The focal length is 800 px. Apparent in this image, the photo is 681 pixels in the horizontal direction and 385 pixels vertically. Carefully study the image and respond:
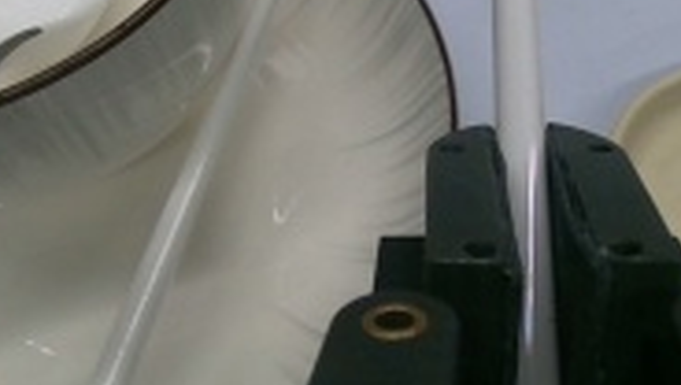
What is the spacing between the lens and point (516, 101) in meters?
0.11

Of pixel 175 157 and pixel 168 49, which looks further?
pixel 175 157

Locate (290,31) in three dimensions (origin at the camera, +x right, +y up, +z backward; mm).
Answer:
(-13, 43, -214)

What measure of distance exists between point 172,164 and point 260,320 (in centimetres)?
4.7

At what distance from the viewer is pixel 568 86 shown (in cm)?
21.0

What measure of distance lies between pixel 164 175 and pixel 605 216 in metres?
0.14

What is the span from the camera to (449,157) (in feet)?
0.32

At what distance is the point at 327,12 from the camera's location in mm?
211

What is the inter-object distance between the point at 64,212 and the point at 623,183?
147mm

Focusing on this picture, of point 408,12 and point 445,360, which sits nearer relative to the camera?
point 445,360

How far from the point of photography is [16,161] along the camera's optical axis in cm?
14.6

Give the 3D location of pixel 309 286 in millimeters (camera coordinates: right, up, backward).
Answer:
(-6, -21, -182)

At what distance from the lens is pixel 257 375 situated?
0.568ft

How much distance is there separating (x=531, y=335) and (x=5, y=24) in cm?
15.9

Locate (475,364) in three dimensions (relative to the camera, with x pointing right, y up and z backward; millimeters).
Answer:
(13, -17, -78)

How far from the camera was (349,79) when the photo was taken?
203 mm

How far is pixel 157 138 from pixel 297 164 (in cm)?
3.9

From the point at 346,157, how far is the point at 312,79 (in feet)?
0.08

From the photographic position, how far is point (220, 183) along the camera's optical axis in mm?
199

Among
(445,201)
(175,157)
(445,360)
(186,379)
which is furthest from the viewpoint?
(175,157)

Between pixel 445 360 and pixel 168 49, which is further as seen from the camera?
pixel 168 49

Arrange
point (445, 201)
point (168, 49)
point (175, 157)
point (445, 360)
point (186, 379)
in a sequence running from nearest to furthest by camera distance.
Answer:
point (445, 360), point (445, 201), point (168, 49), point (186, 379), point (175, 157)

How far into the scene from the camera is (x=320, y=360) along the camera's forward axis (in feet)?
0.22
